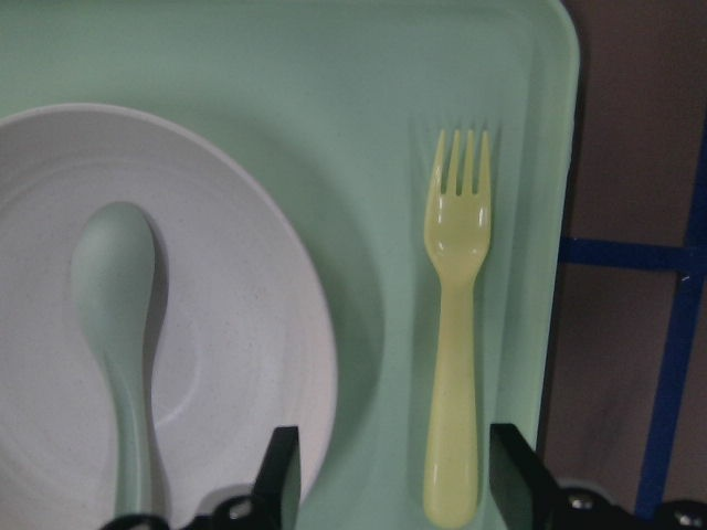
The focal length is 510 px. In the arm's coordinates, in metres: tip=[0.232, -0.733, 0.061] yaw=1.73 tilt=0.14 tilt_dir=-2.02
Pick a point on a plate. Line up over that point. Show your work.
Plate: at (241, 352)
Spot straight below the gripper: (401, 401)
Offset right in the image ~ -0.066 m
Offset up in the image ~ 0.022 m
Image right, in the arm's axes = (cos(yaw), sin(yaw)) = (cos(1.73), sin(1.73)) = (-0.159, 0.987)
Image up, in the arm's axes = (-sin(yaw), cos(yaw)) = (-0.987, -0.159)
Move = offset right * image right + offset up * image up = -0.066 * (-0.159, 0.987) + 0.022 * (-0.987, -0.159) = (-0.011, -0.069) m
Target = tip + move = (0.232, -0.733) + (-0.011, -0.069) = (0.221, -0.802) m
Distance to move = sqrt((-0.011)**2 + (-0.069)**2) = 0.070 m
Lined up to begin with (within 0.02 m)? 0.070 >= 0.02, so no
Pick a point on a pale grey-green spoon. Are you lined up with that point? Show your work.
Pale grey-green spoon: at (114, 254)
Spot straight below the gripper: (401, 401)
Offset right in the image ~ -0.111 m
Offset up in the image ~ 0.064 m
Image right, in the arm's axes = (cos(yaw), sin(yaw)) = (cos(1.73), sin(1.73)) = (-0.159, 0.987)
Image up, in the arm's axes = (-sin(yaw), cos(yaw)) = (-0.987, -0.159)
Move = offset right * image right + offset up * image up = -0.111 * (-0.159, 0.987) + 0.064 * (-0.987, -0.159) = (-0.046, -0.120) m
Target = tip + move = (0.232, -0.733) + (-0.046, -0.120) = (0.186, -0.853) m
Distance to move = sqrt((-0.046)**2 + (-0.120)**2) = 0.129 m
Lined up (within 0.02 m)? 0.129 >= 0.02, so no
